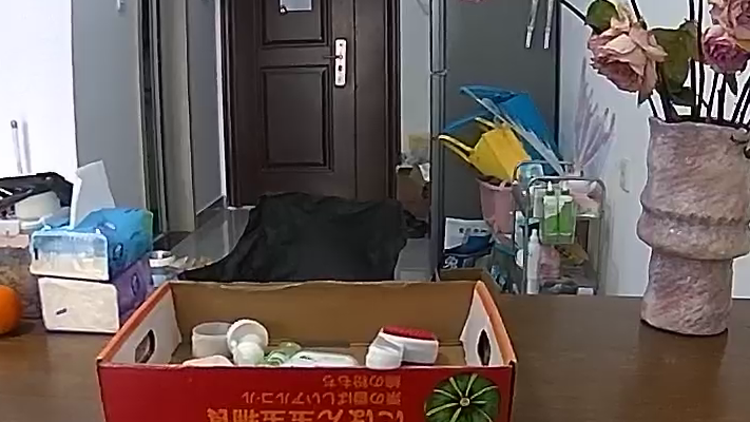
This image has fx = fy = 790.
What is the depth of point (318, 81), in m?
5.072
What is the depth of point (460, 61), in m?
3.318
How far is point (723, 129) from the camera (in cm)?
75.6
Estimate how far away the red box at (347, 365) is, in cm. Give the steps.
Actual size ~ 32.4 cm
Opposite edges: (97, 365), (514, 365)
Apparent size = 514 - 97 = 417 px
Depth = focal length * actual size / apparent size = 790 * 32.4 / 417 = 61.4 cm
